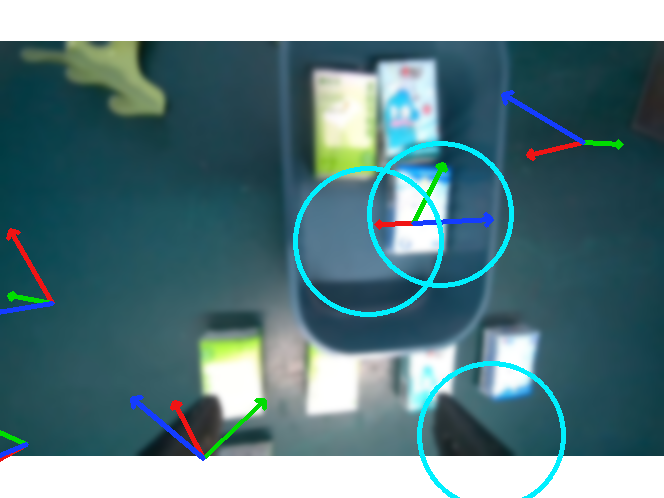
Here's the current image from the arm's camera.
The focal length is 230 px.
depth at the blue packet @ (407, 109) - 19 cm
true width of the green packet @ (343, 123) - 5 cm
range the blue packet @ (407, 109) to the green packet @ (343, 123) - 6 cm
